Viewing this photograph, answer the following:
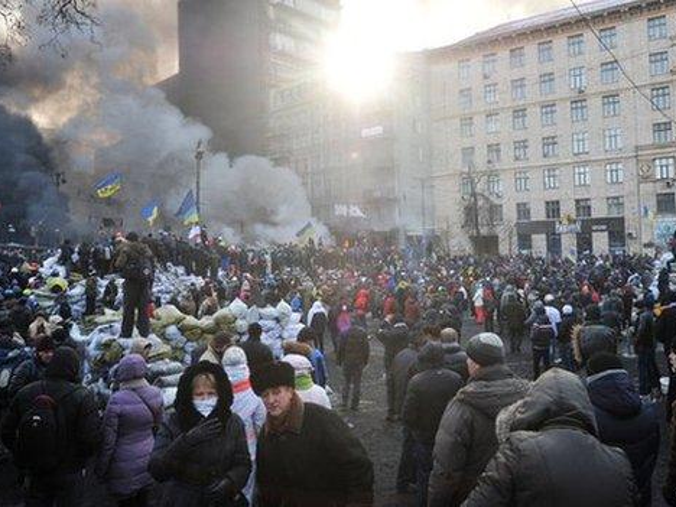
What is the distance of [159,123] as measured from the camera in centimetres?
5661

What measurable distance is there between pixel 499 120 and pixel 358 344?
4770cm

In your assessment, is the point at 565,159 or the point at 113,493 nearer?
the point at 113,493

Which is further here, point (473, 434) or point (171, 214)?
point (171, 214)

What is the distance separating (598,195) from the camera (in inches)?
1899

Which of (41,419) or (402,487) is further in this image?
(402,487)

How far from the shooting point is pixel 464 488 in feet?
11.0

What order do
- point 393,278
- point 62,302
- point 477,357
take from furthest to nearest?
point 393,278 > point 62,302 > point 477,357

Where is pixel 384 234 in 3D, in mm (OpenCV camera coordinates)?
(4629, -1858, 58259)

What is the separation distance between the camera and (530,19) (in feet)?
181

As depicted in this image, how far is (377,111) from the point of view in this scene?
59.5m

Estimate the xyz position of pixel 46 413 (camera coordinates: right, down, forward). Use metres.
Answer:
(-2.06, 1.13, 4.12)

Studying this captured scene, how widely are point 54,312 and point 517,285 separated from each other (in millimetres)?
13485

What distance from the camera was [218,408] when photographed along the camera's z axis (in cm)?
340

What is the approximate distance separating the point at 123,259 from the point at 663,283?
12.1 metres

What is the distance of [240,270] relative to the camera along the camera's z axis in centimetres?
2656

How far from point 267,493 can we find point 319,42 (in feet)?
258

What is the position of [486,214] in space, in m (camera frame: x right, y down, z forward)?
(13.18, -3.48, 52.74)

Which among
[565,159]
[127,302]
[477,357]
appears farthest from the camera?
[565,159]

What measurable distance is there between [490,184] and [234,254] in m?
33.2

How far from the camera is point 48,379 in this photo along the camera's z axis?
14.4 ft

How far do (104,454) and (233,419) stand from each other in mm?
1593

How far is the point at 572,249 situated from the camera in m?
47.8
